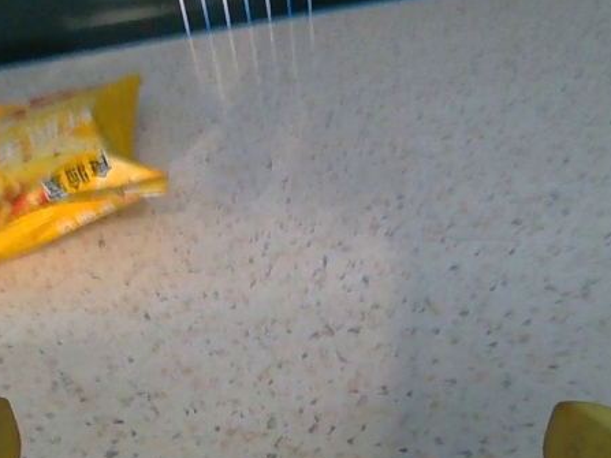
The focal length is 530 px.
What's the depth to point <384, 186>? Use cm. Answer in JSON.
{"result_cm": 26.4}
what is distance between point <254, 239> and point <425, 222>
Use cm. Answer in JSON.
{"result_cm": 7.7}
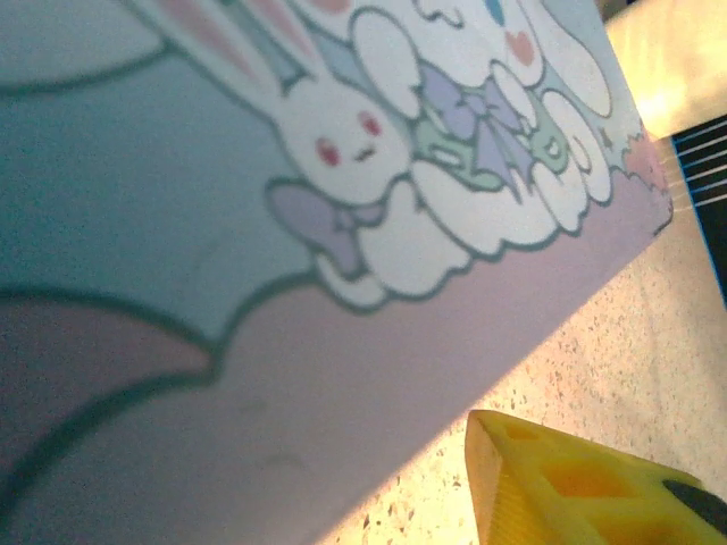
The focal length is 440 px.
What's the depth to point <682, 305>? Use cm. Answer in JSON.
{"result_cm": 37.8}
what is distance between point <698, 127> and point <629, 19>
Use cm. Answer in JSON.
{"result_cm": 24.4}
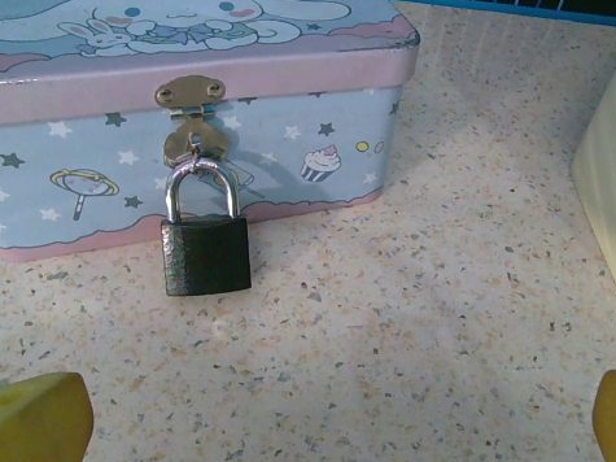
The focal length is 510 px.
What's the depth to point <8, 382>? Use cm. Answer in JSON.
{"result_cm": 17.6}
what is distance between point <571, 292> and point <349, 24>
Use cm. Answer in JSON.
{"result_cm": 14.2}
